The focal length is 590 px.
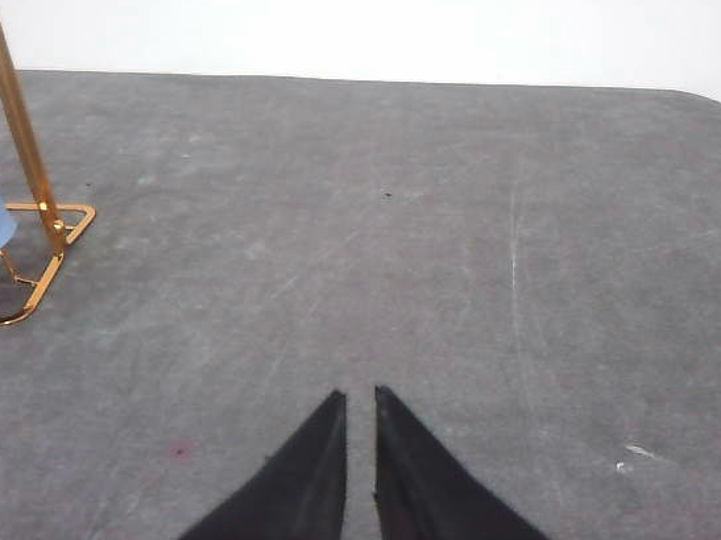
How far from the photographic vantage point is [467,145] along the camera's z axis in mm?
537

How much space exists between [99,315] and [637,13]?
0.608 meters

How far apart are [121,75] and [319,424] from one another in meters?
0.664

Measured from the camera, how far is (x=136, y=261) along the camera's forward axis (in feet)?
1.196

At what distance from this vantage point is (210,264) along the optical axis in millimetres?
366

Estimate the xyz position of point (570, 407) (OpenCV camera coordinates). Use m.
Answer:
(0.097, 0.064, 0.277)

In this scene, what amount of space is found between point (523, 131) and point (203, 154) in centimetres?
29.8

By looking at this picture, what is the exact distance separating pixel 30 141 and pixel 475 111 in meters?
0.419

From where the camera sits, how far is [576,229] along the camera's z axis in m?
0.415

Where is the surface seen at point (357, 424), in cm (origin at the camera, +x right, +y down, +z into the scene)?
(-0.1, 6.9, 26.5)

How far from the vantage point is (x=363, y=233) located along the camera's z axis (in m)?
0.401

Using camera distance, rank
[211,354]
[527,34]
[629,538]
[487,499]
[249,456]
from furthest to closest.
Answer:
[527,34], [211,354], [249,456], [629,538], [487,499]

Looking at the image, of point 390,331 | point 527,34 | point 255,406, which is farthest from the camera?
point 527,34

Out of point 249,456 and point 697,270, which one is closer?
point 249,456

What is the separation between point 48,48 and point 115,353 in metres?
0.521

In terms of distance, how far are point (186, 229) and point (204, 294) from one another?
76 mm

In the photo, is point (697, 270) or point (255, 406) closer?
point (255, 406)

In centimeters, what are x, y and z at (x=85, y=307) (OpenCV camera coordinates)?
(-15.0, 2.0, 32.6)

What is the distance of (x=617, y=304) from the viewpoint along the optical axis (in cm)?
34.3

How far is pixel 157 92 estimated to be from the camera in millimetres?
623

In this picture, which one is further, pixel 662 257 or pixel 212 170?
pixel 212 170

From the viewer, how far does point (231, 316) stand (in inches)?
12.75

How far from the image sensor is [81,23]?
0.651m
